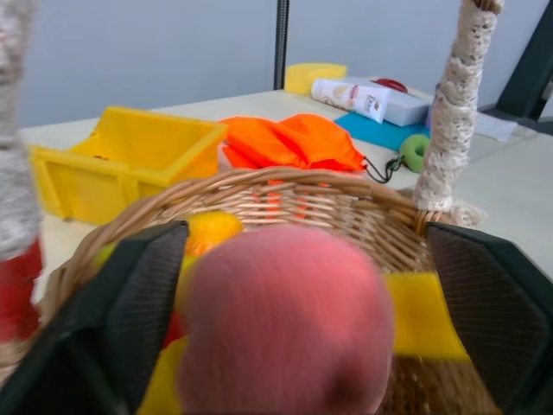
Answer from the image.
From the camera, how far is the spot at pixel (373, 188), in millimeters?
202
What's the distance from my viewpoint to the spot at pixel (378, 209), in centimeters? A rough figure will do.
20
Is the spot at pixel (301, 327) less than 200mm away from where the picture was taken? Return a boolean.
True
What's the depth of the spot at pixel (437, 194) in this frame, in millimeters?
172
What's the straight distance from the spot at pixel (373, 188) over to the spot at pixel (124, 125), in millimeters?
281
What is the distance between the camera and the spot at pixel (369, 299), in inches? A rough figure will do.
4
